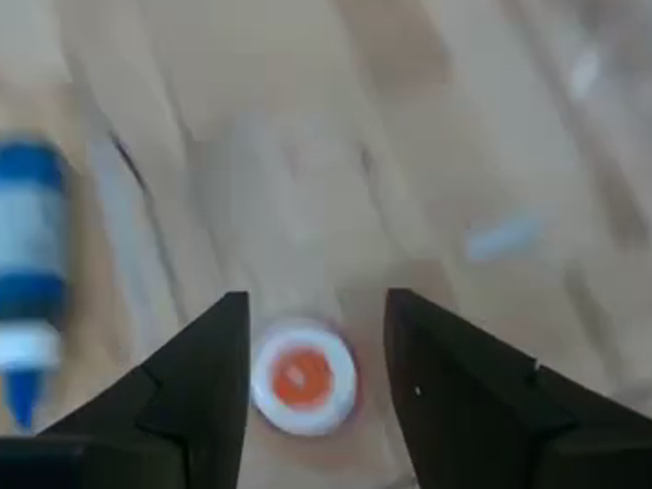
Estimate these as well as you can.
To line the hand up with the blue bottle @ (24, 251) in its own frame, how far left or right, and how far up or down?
10.8 cm to the left, then 4.0 cm down

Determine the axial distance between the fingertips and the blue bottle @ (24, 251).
11.9 cm

